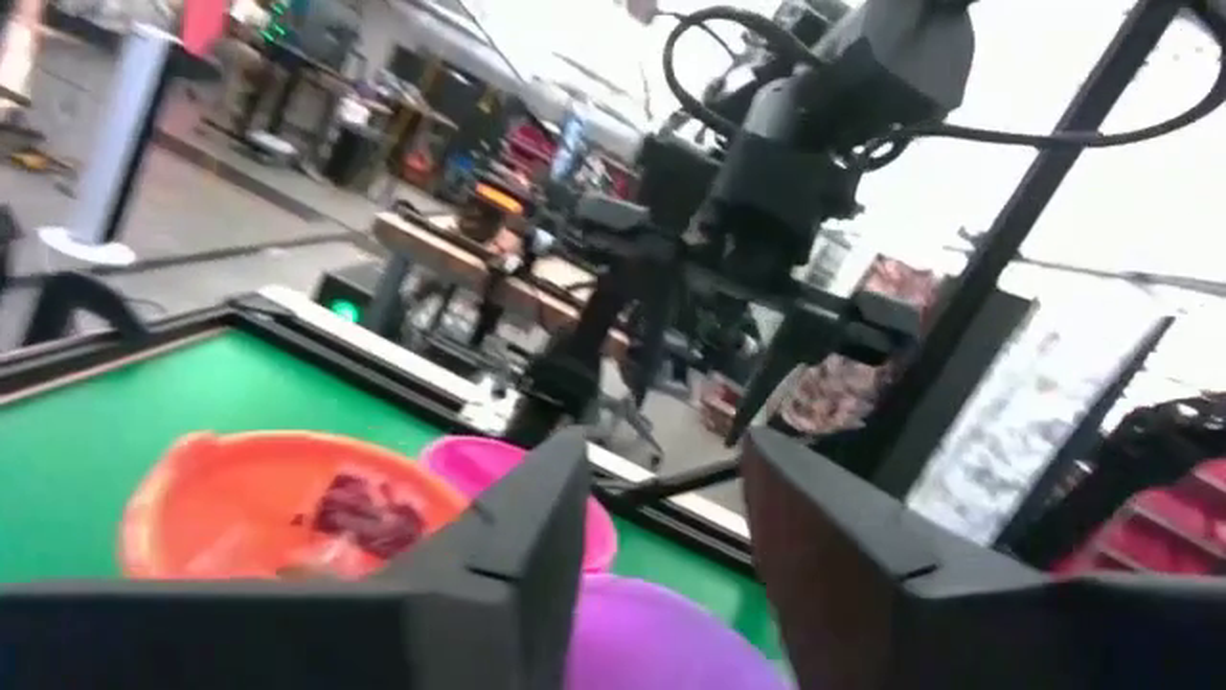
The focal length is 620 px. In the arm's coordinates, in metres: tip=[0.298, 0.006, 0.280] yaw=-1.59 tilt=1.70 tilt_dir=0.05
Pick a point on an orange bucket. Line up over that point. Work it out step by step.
Orange bucket: at (288, 508)
Where the gripper would land: below the picture
Offset right in the picture ~ -0.121 m
Offset up in the picture ~ 0.216 m
Picture right, in the arm's axes = (cos(yaw), sin(yaw)) = (cos(-1.59), sin(-1.59)) = (-0.019, -1.000)
Picture up, in the arm's axes = (-sin(yaw), cos(yaw)) = (1.000, -0.019)
Move = offset right * picture right + offset up * picture up = -0.121 * (-0.019, -1.000) + 0.216 * (1.000, -0.019) = (0.218, 0.117) m
New position = tip + move = (0.298, 0.006) + (0.218, 0.117) = (0.516, 0.123) m
Length of the move = sqrt(0.218**2 + 0.117**2) = 0.247 m
Lined up already (within 0.02 m)? 0.247 >= 0.02, so no
